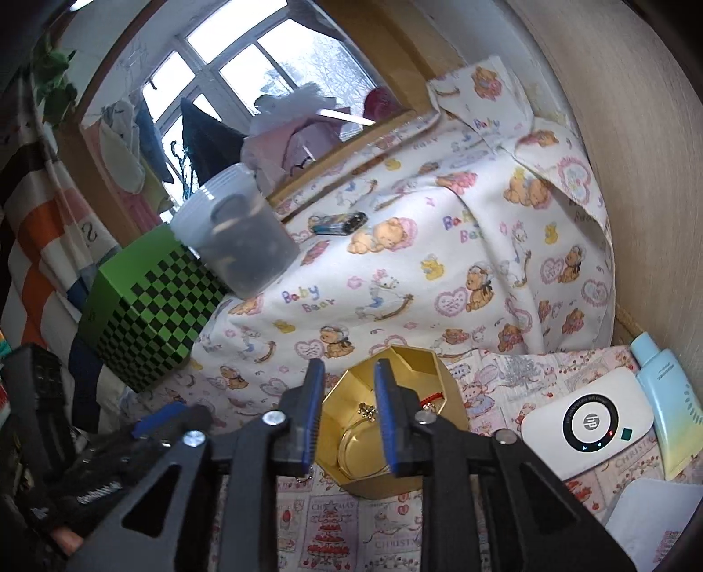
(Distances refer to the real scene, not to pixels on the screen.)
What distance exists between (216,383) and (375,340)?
194 mm

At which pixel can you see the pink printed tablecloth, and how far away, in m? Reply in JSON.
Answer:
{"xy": [334, 528], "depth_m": 0.153}

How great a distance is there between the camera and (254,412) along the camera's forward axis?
30.6cm

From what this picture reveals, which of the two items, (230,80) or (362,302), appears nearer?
(362,302)

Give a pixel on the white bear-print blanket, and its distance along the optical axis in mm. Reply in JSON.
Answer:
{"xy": [396, 282], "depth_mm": 190}

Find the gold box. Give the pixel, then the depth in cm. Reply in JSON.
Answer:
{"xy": [448, 396], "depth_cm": 15.5}

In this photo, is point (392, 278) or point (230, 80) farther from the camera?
point (230, 80)

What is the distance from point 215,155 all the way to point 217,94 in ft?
3.925

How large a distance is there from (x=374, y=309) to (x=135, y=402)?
46.5cm

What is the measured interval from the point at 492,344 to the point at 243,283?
23.5 centimetres

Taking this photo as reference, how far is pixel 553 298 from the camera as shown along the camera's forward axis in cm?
19.6

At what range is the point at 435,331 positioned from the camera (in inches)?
8.69

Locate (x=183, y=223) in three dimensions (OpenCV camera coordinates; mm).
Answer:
(-143, -63, 194)

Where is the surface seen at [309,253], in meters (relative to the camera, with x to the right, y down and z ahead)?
(-0.034, -0.037, 0.223)

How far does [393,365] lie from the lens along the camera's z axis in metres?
0.243

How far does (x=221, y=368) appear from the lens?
0.264m

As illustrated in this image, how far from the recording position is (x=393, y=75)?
23.8 cm

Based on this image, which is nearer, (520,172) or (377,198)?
(520,172)

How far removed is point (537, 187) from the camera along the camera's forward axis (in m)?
0.143

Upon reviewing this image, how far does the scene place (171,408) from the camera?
0.613 ft
